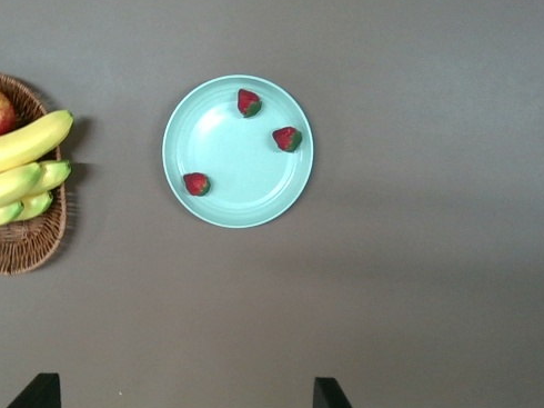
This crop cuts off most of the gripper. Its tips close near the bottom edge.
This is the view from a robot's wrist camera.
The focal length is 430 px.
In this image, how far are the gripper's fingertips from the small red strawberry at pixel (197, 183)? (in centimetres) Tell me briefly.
It's 43.4 cm.
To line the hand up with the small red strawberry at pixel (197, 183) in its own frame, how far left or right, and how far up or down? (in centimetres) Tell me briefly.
It's 1.4 cm to the left and 9.9 cm up.
